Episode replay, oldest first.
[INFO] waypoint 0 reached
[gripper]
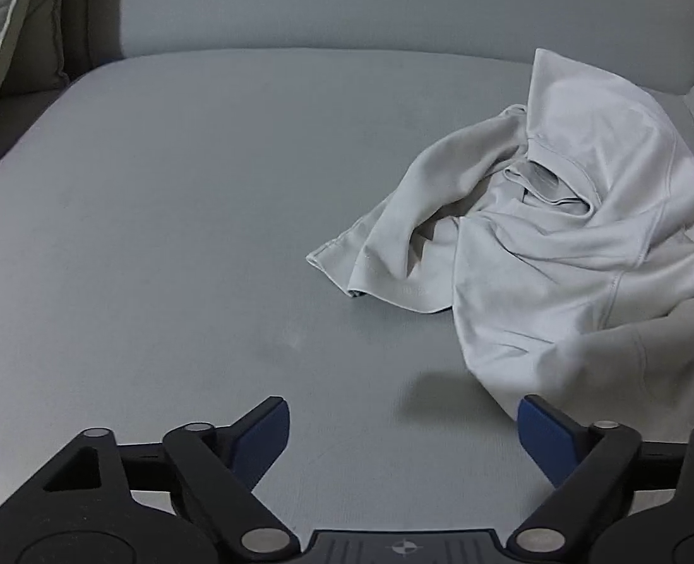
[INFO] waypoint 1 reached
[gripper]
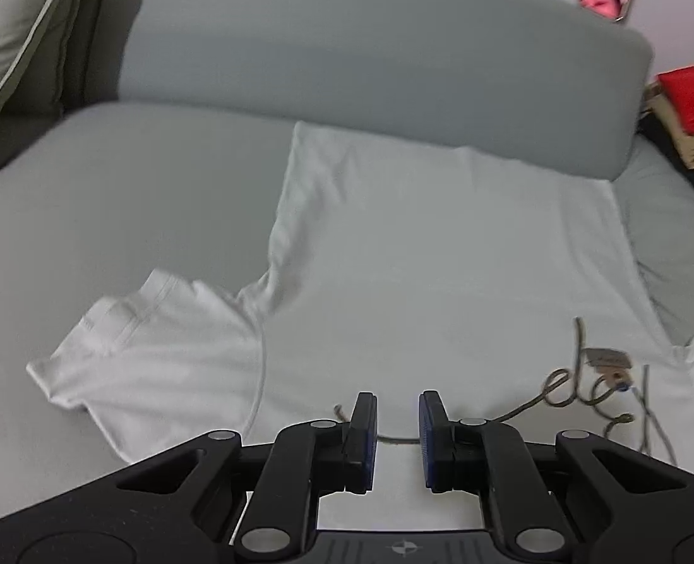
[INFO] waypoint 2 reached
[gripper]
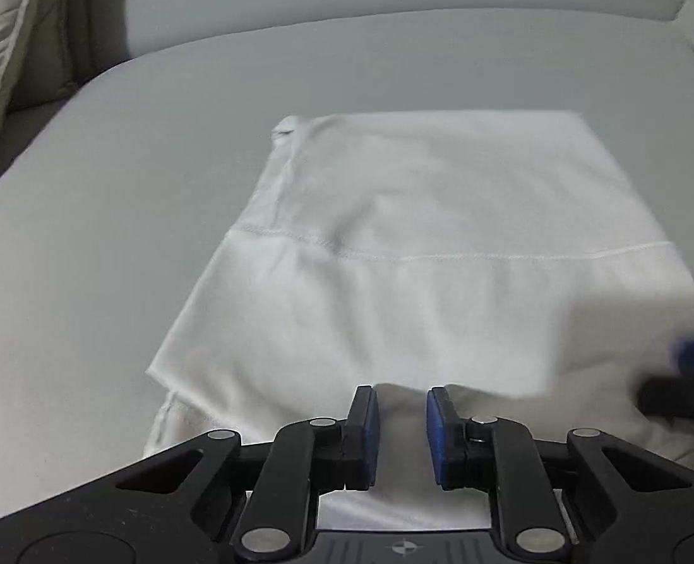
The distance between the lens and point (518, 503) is 2.6 inches.
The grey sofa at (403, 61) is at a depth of 14.0 inches.
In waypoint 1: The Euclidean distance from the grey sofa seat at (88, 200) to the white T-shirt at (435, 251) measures 14.5 inches.
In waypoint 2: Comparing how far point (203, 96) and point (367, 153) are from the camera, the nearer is point (367, 153).
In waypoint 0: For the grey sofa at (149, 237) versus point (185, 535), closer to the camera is point (185, 535).
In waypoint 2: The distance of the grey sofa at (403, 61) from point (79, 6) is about 24.1 inches.
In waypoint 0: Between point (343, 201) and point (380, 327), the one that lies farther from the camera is point (343, 201).
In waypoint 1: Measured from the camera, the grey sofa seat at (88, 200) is 17.5 inches away.
